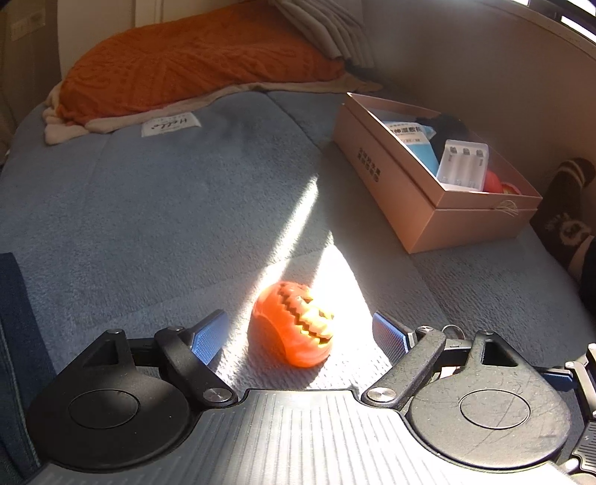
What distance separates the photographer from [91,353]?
0.066m

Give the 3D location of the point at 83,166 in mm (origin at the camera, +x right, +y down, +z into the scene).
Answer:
(-275, -101, 264)

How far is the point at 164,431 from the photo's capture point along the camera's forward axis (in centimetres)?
4.5

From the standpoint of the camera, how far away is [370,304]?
0.647ft

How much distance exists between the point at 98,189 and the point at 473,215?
14.59 inches

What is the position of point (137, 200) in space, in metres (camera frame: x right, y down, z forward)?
(-0.156, -0.044, 0.235)

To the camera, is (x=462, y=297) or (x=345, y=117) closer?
(x=462, y=297)

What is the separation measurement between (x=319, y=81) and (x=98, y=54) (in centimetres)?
49.7

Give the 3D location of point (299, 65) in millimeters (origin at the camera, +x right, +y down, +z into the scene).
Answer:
(1, -362, 473)

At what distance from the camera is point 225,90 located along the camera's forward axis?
0.429 metres

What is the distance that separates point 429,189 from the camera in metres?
0.198

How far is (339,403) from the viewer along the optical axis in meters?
0.056

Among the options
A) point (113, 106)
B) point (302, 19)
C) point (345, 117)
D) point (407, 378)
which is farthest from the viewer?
point (302, 19)

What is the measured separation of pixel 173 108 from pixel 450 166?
42.0 centimetres

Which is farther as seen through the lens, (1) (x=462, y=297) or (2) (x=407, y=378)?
(1) (x=462, y=297)

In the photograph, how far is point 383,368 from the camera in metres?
0.165

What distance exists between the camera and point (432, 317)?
196mm

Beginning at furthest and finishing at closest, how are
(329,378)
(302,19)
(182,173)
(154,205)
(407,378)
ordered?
1. (302,19)
2. (182,173)
3. (154,205)
4. (329,378)
5. (407,378)

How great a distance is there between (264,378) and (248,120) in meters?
0.344

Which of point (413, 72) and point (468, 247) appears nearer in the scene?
point (468, 247)

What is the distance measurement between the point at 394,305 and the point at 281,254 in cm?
9.5

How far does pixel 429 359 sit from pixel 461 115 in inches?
23.34

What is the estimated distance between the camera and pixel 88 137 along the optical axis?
320 millimetres
